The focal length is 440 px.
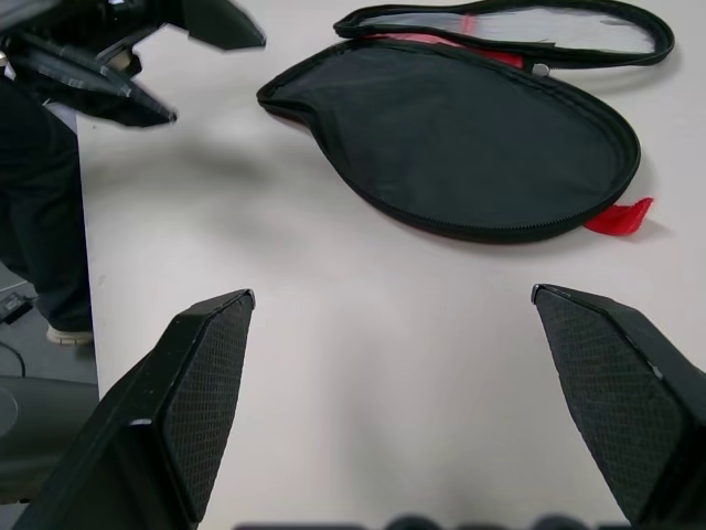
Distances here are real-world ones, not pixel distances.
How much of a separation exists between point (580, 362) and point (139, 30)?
26.1 cm

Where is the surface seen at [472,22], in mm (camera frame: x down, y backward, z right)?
(-227, -403, 116)

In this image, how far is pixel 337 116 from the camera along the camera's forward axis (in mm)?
312

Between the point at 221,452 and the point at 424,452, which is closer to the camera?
the point at 221,452

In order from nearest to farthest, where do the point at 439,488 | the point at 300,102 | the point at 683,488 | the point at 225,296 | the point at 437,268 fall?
the point at 683,488 → the point at 225,296 → the point at 439,488 → the point at 437,268 → the point at 300,102

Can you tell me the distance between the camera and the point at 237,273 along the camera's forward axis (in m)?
0.236

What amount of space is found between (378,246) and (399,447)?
4.30 inches

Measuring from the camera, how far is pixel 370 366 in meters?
0.191

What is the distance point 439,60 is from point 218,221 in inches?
8.68

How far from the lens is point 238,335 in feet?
0.305

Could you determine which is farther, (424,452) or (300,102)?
(300,102)

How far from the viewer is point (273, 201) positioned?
27.2cm

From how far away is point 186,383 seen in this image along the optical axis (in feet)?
0.214

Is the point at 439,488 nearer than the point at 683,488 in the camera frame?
No

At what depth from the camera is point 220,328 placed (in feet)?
0.264

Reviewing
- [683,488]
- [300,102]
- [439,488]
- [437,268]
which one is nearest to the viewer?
[683,488]

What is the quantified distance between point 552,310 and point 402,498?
96mm

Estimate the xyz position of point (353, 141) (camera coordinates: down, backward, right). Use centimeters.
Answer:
(-8.4, -29.5, 0.3)

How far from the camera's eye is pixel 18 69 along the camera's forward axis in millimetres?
191

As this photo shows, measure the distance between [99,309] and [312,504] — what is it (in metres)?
0.159

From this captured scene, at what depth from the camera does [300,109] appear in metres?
0.316

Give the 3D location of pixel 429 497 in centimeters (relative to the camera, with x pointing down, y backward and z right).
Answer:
(8.1, -15.1, 2.8)

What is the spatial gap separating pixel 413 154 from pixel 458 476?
0.196 meters
